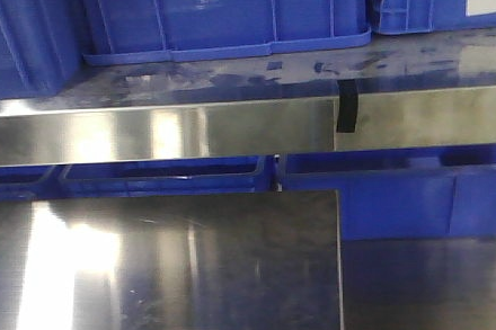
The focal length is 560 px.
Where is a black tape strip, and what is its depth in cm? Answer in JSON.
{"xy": [346, 105], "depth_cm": 50.9}
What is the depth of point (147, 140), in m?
0.550
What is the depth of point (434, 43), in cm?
62.8
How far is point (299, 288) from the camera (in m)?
0.460
